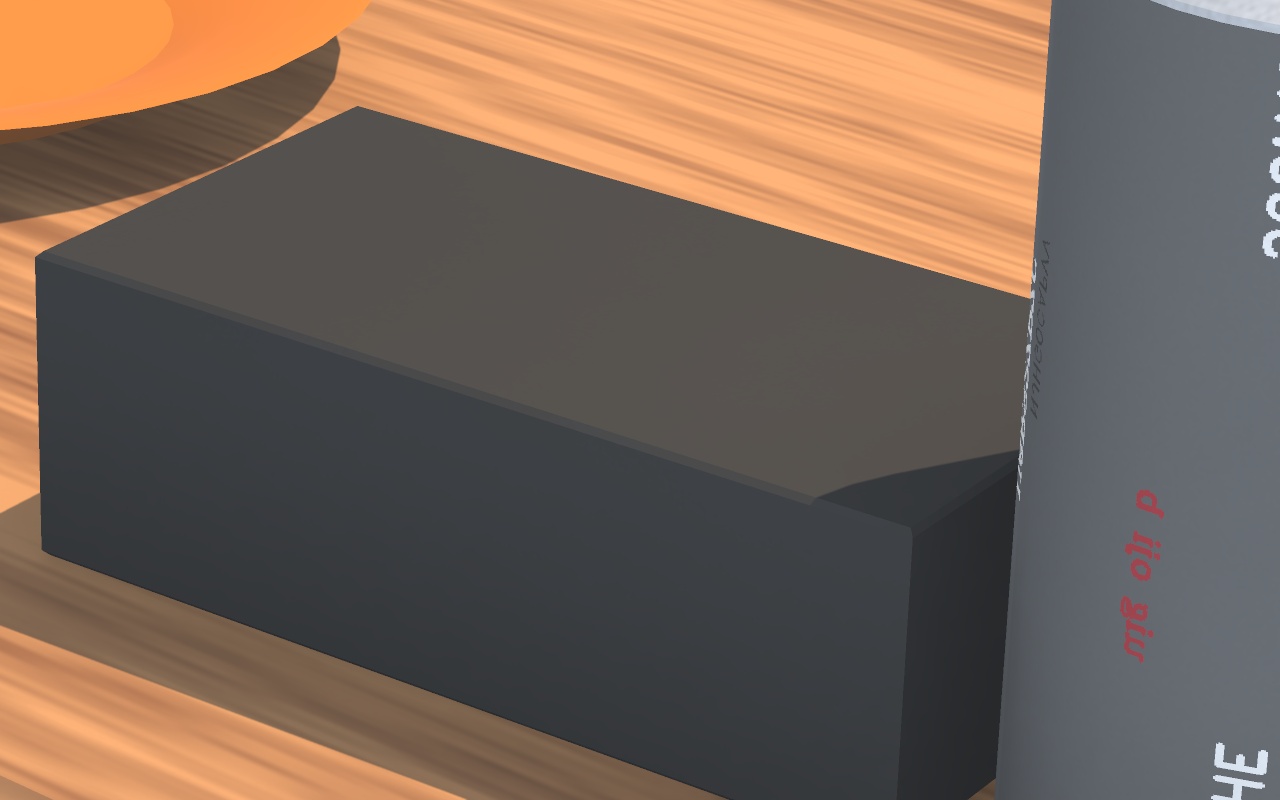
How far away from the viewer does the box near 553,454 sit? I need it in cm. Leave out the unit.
58.1
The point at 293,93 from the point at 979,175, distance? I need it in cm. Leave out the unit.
11.6
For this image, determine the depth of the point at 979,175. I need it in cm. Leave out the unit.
77.3
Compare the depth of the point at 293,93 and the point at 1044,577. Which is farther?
point at 293,93
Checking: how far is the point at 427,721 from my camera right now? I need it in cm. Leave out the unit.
60.0
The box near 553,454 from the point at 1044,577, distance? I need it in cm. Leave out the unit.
6.9
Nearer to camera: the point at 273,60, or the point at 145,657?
point at 145,657
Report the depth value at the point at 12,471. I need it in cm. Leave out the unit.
66.2
